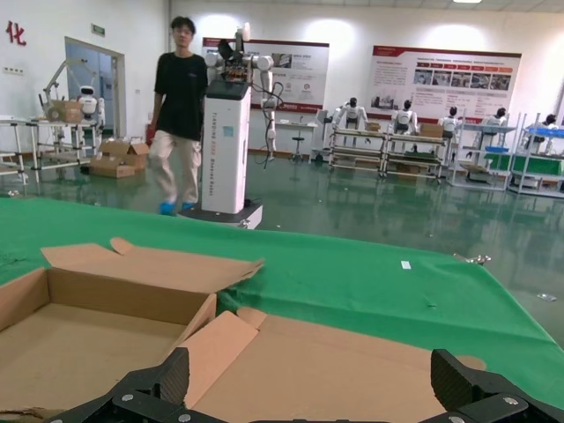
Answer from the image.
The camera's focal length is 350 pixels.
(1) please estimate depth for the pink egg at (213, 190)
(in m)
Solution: no pink egg in this image
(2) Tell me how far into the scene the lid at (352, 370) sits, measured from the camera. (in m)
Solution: 0.39
